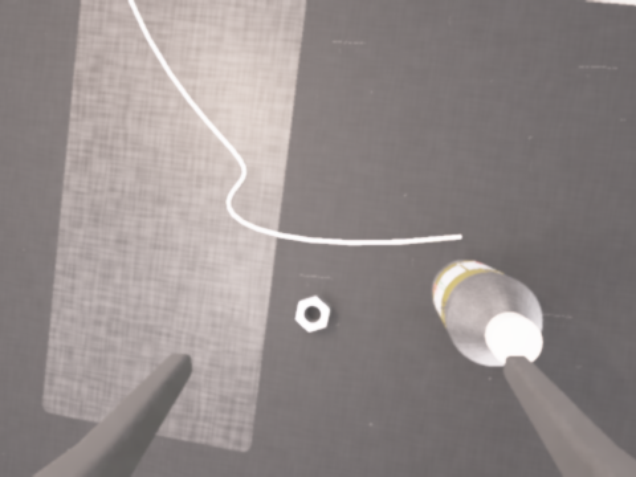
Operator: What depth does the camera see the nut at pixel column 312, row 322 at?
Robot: Relative to the camera, the nut at pixel column 312, row 322 sits at a depth of 17 inches.
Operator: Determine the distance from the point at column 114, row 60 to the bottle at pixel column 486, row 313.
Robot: The distance of the point at column 114, row 60 from the bottle at pixel column 486, row 313 is about 19 inches.
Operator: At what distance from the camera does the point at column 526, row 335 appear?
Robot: The camera sees the point at column 526, row 335 at a depth of 9 inches.
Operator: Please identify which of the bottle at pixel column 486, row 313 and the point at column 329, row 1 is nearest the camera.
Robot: For the bottle at pixel column 486, row 313 versus the point at column 329, row 1, closer to the camera is the bottle at pixel column 486, row 313.
